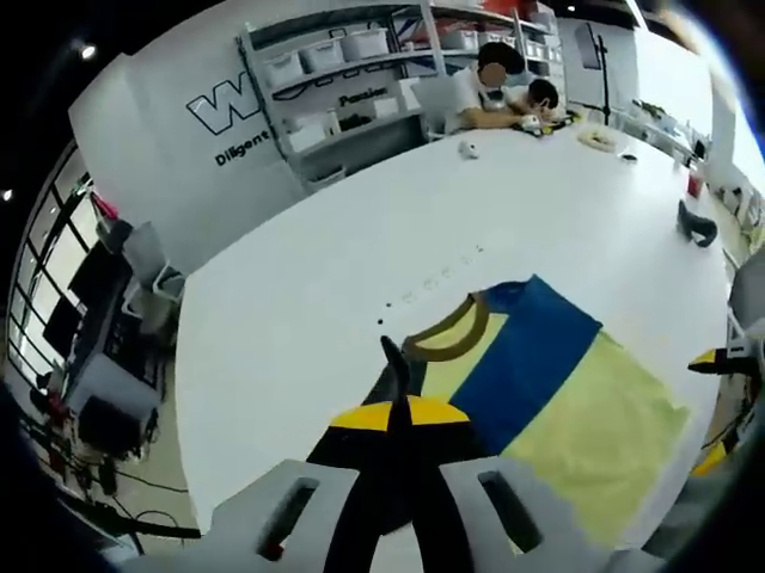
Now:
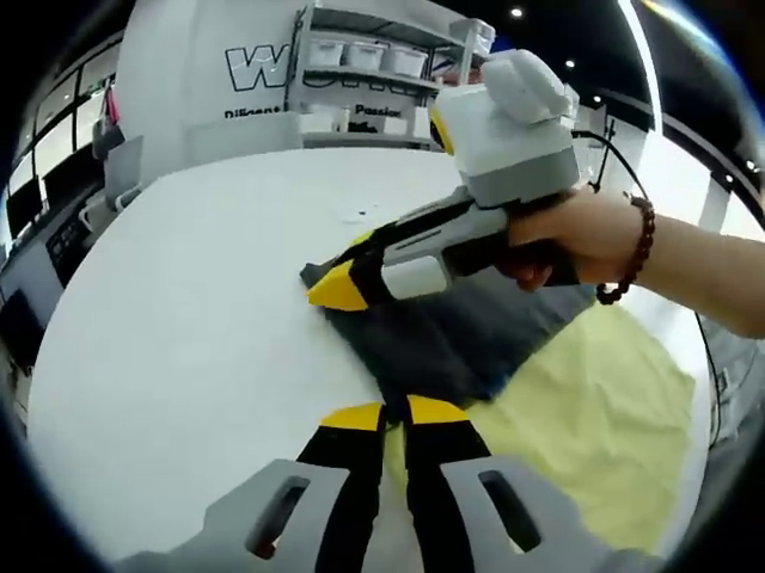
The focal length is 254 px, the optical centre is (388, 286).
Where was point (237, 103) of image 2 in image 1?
[223, 145]
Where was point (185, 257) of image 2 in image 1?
[269, 404]
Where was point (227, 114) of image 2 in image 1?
[219, 158]
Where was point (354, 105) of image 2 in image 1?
[337, 99]
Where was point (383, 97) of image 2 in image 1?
[361, 80]
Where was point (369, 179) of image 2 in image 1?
[378, 248]
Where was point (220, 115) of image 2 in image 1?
[212, 162]
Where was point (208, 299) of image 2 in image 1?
[305, 441]
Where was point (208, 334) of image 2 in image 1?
hidden
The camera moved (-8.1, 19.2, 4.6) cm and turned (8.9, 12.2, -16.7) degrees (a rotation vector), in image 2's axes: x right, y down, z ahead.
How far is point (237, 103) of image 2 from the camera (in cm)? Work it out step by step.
In image 1: (223, 145)
Lens distortion: too large to triangulate
Depth by eye ≈ 149.3 cm
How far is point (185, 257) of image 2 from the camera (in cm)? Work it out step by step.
In image 1: (269, 404)
Lens distortion: too large to triangulate
Depth by eye ≈ 21.0 cm
